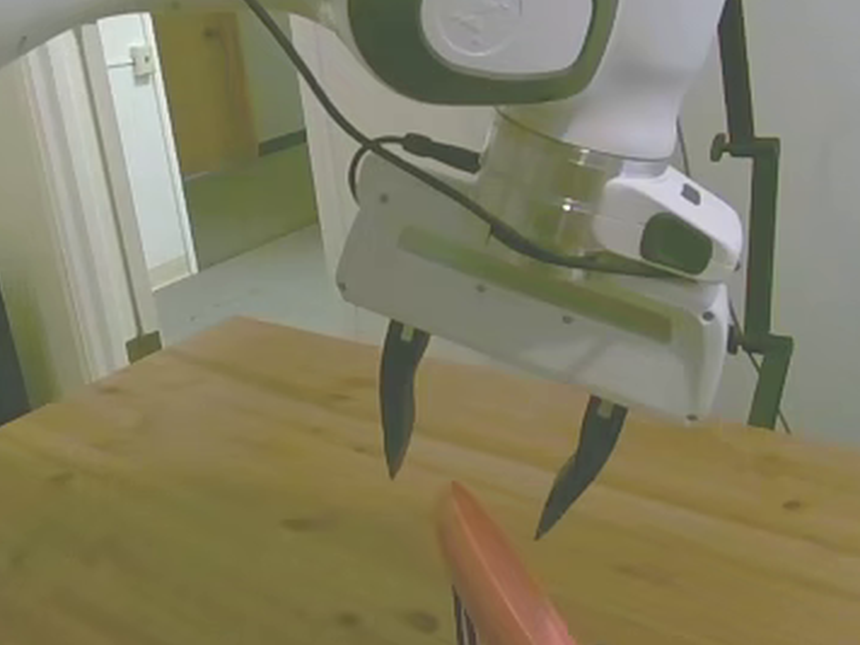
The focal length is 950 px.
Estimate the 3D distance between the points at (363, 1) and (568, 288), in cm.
18.2
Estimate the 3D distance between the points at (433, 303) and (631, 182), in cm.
12.3
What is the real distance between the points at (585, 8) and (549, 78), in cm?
3.0
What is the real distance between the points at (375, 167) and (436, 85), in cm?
12.7
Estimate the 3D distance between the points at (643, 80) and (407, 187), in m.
0.13
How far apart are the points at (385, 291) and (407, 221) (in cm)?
4.0
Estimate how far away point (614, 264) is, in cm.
43.6
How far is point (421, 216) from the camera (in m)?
0.48
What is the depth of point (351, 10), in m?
0.37
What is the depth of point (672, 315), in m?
0.44
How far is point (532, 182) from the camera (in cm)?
42.4
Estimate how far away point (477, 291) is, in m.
0.48
